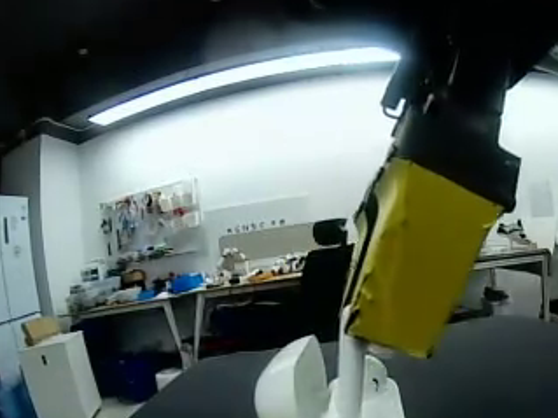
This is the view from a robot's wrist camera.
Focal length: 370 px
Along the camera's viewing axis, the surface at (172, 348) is 3.08 m out.
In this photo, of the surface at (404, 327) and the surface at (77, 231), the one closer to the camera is the surface at (404, 327).
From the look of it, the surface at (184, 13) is 2.89 m from the camera.
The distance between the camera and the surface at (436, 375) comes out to 0.41 m.
